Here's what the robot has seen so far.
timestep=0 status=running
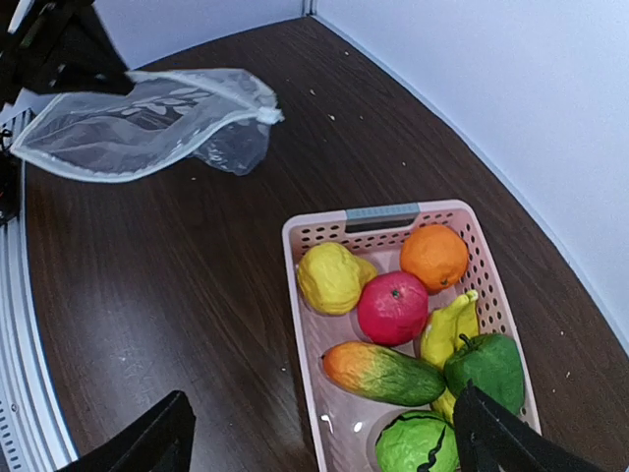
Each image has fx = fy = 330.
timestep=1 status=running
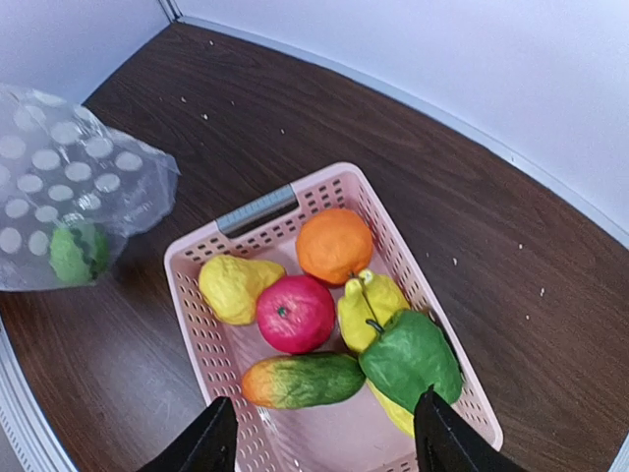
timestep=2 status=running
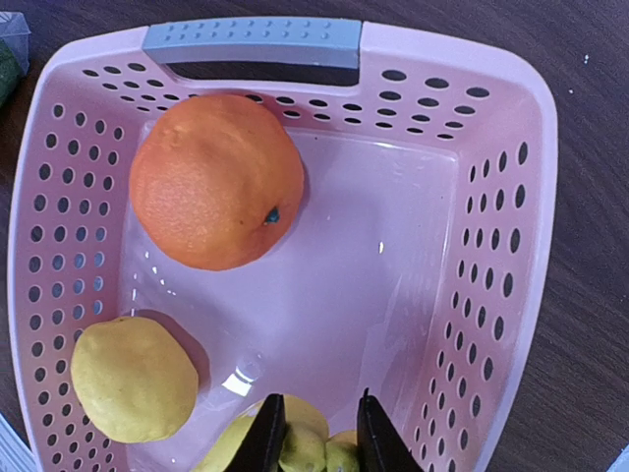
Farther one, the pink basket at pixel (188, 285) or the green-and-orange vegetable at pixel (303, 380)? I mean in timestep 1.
The pink basket
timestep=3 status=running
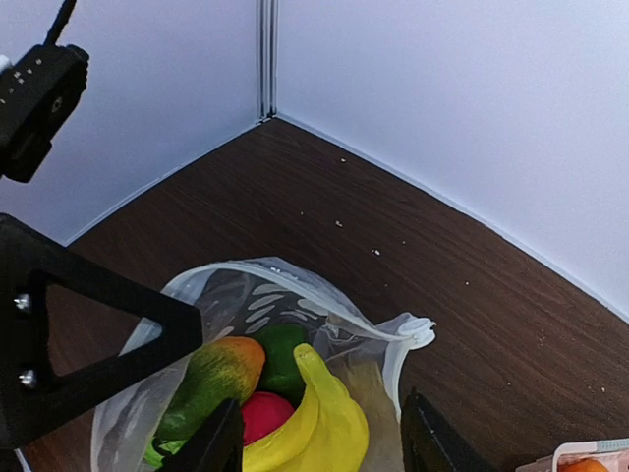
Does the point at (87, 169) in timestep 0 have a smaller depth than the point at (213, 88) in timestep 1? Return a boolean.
True
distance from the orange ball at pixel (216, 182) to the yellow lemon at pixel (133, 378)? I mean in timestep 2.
About 0.101 m
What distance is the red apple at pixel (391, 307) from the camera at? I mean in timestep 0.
About 0.300 m
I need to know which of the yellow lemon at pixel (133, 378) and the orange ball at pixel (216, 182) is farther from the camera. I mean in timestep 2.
The yellow lemon
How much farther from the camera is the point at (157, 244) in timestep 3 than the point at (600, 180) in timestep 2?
0.287 m
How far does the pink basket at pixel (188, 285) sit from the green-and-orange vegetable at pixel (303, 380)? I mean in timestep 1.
About 0.148 m
